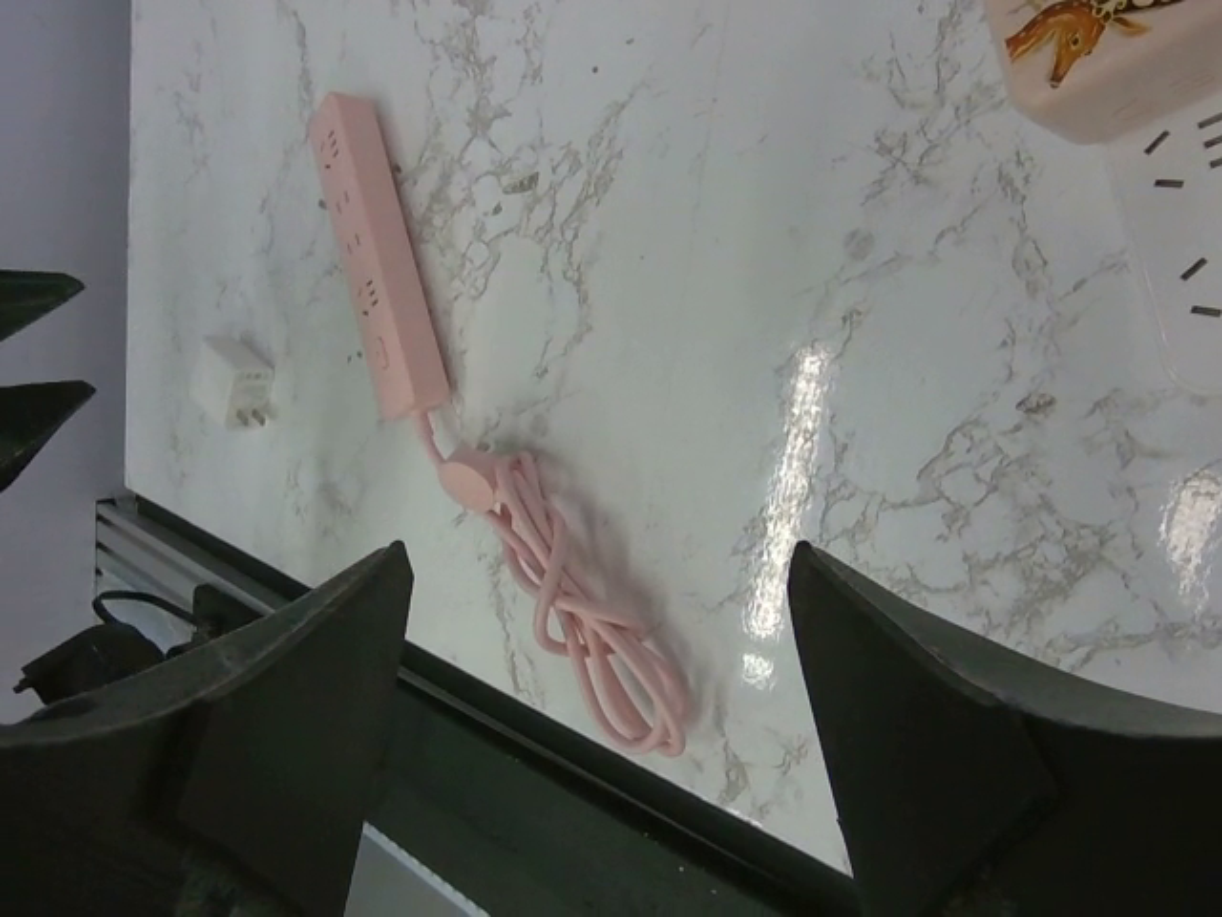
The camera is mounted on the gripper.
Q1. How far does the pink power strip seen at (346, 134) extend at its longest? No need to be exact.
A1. 8 inches

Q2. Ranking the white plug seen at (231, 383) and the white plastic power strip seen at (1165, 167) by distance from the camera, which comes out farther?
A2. The white plug

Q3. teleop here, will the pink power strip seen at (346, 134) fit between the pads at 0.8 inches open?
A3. No

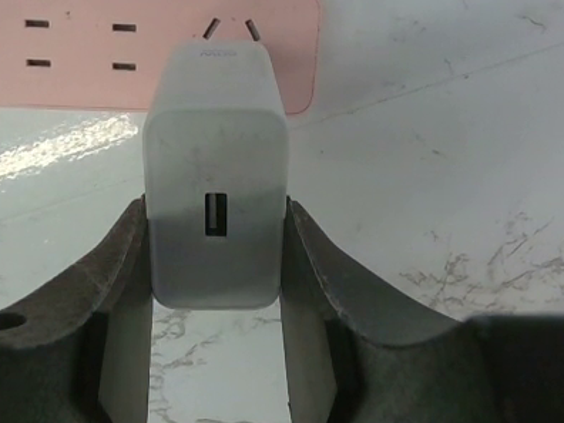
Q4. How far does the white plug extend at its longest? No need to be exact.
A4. 3 inches

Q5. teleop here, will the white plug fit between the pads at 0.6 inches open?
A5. No

